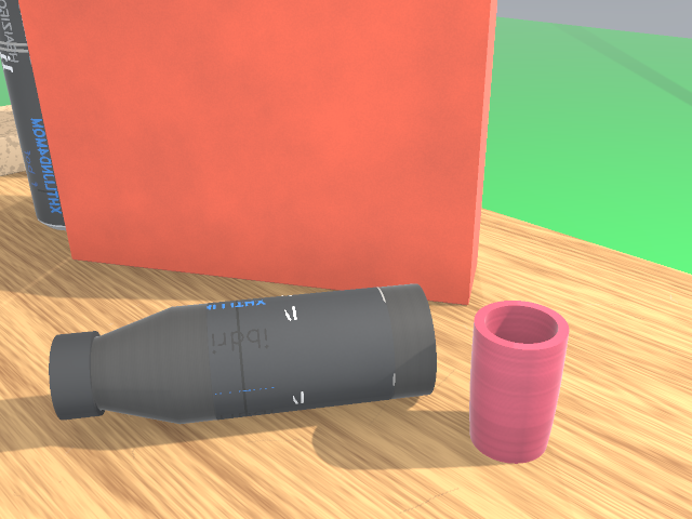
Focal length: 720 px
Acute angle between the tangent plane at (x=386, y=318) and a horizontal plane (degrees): 32
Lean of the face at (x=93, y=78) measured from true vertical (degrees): 0
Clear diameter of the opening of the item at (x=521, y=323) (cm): 2.3
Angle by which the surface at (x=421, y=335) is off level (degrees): 53
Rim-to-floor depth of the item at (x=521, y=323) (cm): 4.4
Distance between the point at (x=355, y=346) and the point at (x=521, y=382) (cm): 5.7
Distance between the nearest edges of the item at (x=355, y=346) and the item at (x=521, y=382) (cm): 1.2
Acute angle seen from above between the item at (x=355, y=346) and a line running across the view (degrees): 10
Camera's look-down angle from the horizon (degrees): 27
